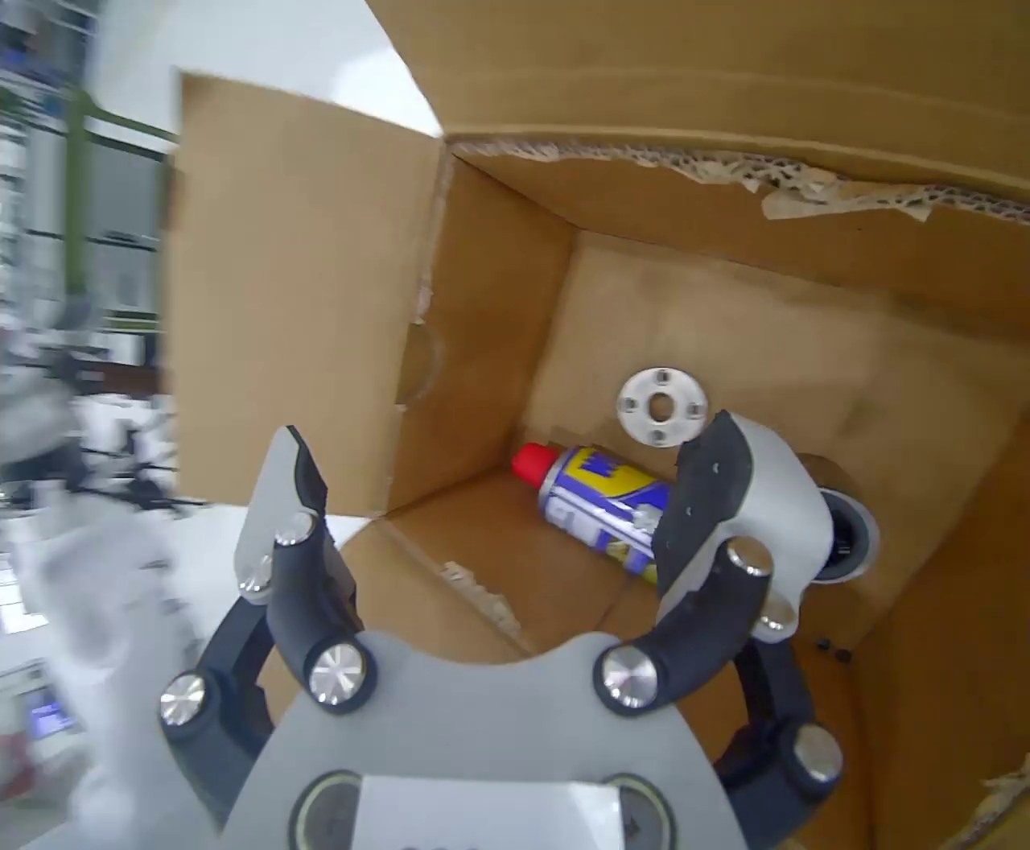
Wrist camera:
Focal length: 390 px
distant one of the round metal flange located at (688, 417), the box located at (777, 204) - the round metal flange
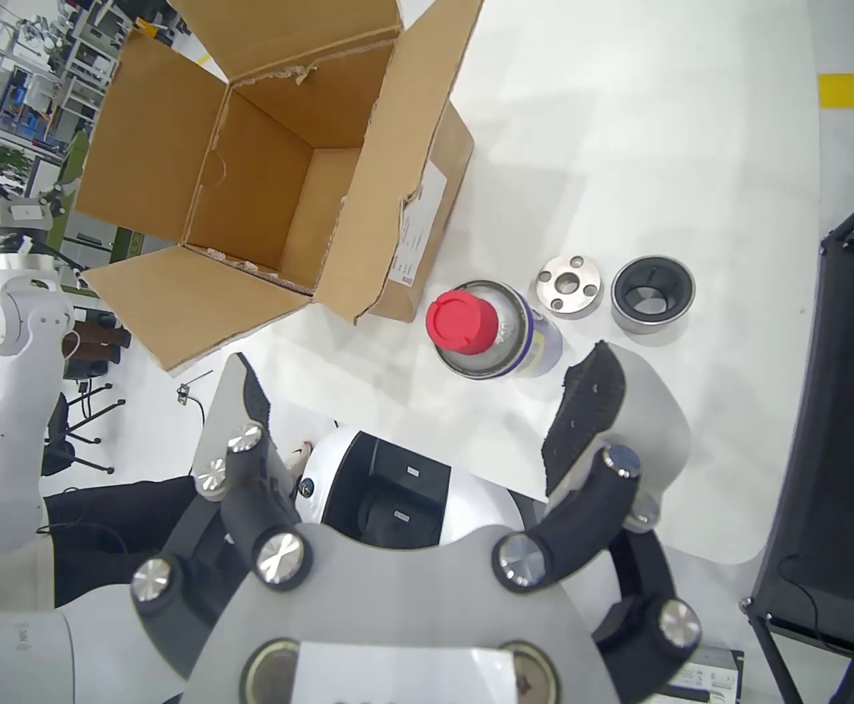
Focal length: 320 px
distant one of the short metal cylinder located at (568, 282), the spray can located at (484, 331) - the short metal cylinder
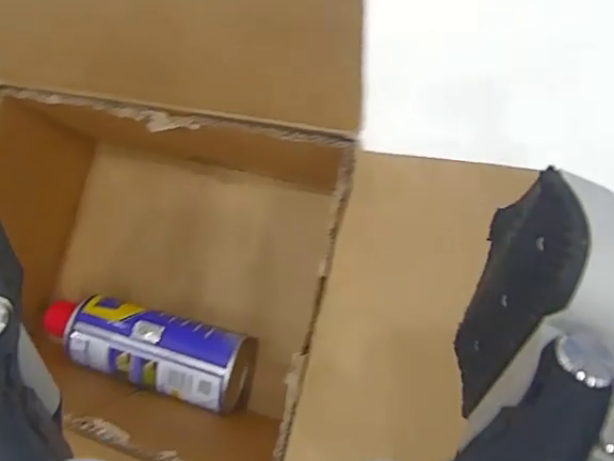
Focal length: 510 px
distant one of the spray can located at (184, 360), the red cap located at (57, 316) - the red cap
